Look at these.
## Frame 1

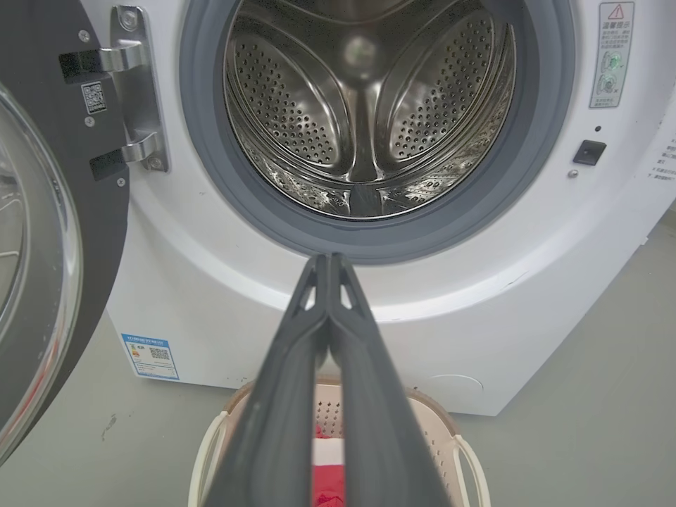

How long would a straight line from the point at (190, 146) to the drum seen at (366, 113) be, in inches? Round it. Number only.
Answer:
17
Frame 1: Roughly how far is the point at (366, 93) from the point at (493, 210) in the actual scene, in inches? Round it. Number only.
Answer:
16
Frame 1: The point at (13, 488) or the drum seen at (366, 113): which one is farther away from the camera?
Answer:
drum seen at (366, 113)
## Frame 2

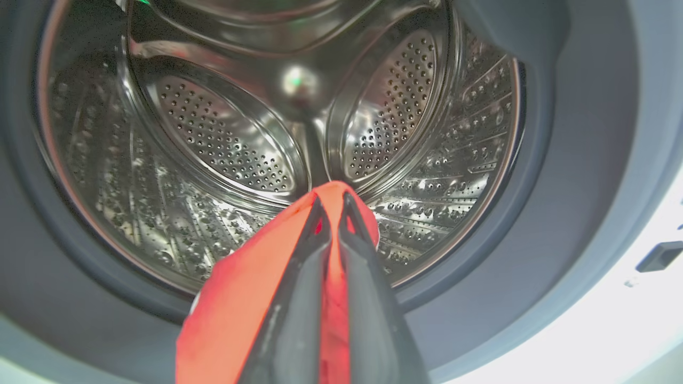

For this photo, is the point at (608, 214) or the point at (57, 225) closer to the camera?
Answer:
point at (608, 214)
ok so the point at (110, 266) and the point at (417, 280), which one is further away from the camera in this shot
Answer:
point at (417, 280)
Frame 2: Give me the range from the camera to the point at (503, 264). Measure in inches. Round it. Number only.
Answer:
8
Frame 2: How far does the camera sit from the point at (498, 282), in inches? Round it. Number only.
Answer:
8
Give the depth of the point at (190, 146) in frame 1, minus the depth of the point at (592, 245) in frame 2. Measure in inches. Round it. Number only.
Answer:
8
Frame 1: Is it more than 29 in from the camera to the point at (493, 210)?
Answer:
nope
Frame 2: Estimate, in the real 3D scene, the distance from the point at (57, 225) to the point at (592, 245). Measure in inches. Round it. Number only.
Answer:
12
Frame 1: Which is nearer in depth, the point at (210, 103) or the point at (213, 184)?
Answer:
point at (210, 103)
